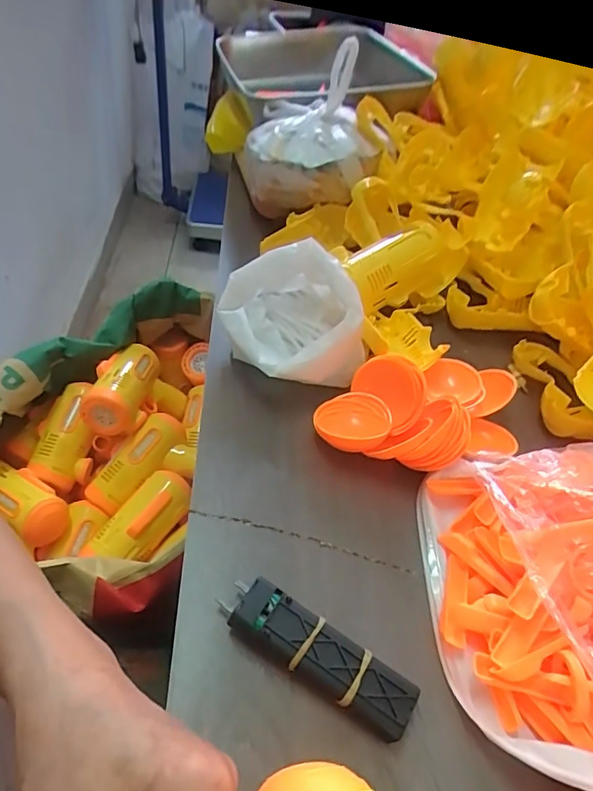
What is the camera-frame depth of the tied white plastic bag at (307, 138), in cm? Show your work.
Edge pixels: (237, 162), (359, 45)
Actual size parallel to the image plane ≈ 18.8 cm
Size in pixels = √((359 − 237)² + (162 − 45)²) = 169 px
Focal length ≈ 490 px
Distance = focal length × actual size ÷ size in pixels = 490 × 18.8 ÷ 169 = 54.5 cm
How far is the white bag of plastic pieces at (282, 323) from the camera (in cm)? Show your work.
Edge pixels: (309, 238), (309, 385)
Actual size parallel to the image plane ≈ 12.5 cm
Size in pixels = 385 − 238 = 147 px
Distance = focal length × actual size ÷ size in pixels = 490 × 12.5 ÷ 147 = 41.7 cm
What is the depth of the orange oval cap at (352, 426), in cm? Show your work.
Edge pixels: (313, 422), (392, 422)
Actual size parallel to the image plane ≈ 6.2 cm
Size in pixels = 392 − 313 = 79 px
Distance = focal length × actual size ÷ size in pixels = 490 × 6.2 ÷ 79 = 38.5 cm
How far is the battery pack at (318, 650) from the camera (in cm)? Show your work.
Edge pixels: (220, 603), (404, 733)
Actual size parallel to the image plane ≈ 12.9 cm
Size in pixels = √((404 − 220)² + (733 − 603)²) = 225 px
Distance = focal length × actual size ÷ size in pixels = 490 × 12.9 ÷ 225 = 28.1 cm
